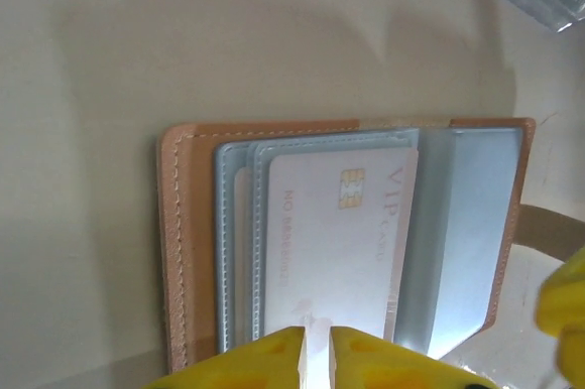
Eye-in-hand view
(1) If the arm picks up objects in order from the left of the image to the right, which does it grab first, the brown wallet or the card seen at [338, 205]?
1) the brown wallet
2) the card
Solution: 1
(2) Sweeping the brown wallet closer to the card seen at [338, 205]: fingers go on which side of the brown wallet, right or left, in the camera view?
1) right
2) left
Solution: 2
